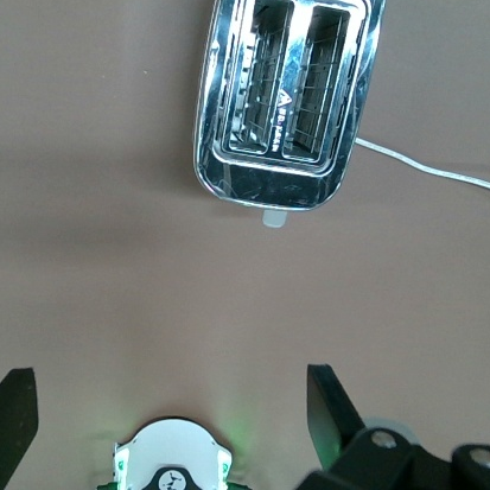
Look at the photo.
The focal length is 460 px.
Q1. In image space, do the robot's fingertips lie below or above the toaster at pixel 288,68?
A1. The robot's fingertips appear below the toaster at pixel 288,68 in the frame.

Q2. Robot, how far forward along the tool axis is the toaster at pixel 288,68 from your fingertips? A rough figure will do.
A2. I'd say 0.27 metres.

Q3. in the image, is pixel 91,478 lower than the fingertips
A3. Yes.

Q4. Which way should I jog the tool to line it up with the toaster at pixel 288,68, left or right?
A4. I'm going with right.

